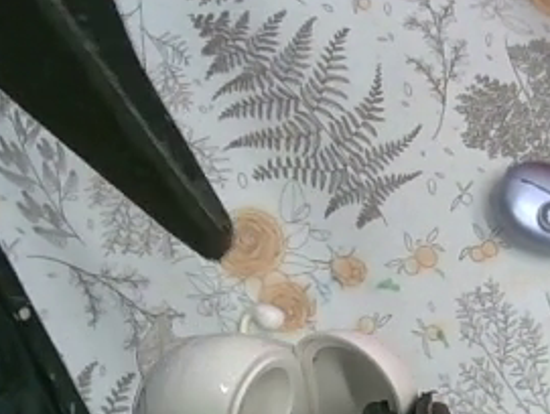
The spot at (406, 3) sits 48.5 cm from the camera.
The distance from the spot at (201, 181) to the spot at (242, 390) is 4.8 cm.
From the look of it, the spot at (201, 181) is 16.4 cm from the camera.
In the real scene, the spot at (76, 108) and the spot at (122, 311) are separated by 28.3 cm, point to point.
The scene depth at the spot at (122, 311) is 43.9 cm.
